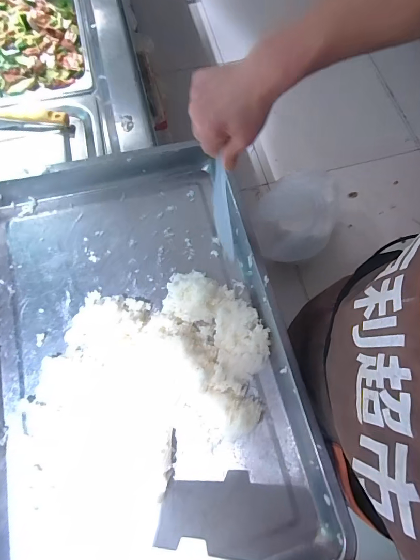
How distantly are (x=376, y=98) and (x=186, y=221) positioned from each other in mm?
1532

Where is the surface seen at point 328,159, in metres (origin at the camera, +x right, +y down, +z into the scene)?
(0.619, -0.624, 1.649)

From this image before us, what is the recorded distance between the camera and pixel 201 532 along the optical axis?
16.01 inches

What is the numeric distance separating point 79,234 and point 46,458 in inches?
11.89

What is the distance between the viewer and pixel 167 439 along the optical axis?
0.429 metres

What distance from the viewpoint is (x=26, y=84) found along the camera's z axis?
705 mm

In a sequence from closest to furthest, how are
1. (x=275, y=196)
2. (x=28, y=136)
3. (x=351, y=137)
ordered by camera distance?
(x=28, y=136)
(x=275, y=196)
(x=351, y=137)

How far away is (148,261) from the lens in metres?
0.530

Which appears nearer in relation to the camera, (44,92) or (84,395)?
(84,395)

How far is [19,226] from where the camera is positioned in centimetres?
56.4

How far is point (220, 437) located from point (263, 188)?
1.313m

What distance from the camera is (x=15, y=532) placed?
1.432 ft

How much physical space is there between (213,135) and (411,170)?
166.3 centimetres

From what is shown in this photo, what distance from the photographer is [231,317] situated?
0.464 m

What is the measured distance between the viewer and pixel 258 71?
325mm

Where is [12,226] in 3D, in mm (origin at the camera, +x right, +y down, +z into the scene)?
(-293, -85, 564)

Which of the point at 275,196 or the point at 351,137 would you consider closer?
the point at 275,196

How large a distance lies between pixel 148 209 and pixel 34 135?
11.67 inches

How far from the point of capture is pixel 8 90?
0.710m

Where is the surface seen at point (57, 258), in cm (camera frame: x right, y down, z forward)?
(-22.0, -3.6, 54.3)

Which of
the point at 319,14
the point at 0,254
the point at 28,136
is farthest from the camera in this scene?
the point at 28,136

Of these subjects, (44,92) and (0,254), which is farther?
(44,92)

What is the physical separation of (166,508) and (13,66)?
0.812 meters
